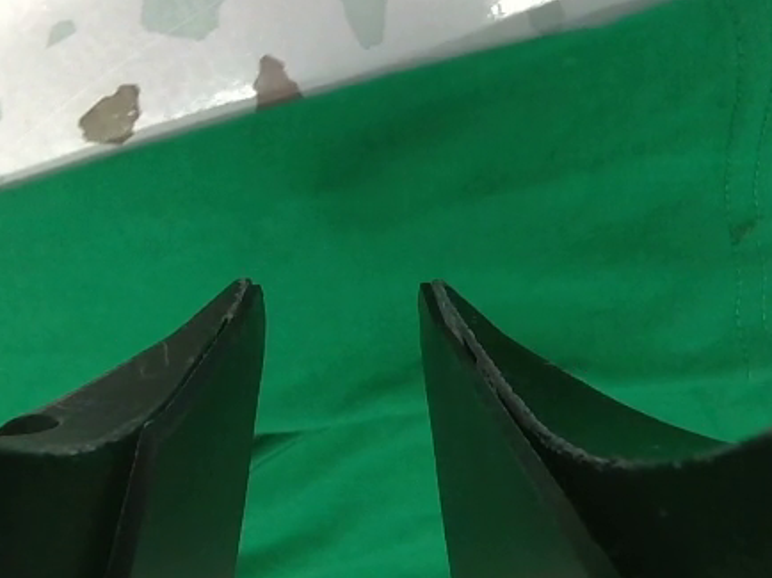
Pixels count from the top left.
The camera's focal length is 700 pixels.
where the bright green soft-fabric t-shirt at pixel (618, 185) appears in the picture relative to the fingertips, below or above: above
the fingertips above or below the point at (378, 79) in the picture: below
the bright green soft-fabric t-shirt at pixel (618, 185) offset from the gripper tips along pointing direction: 2.6 centimetres
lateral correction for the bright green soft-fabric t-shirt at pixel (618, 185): right
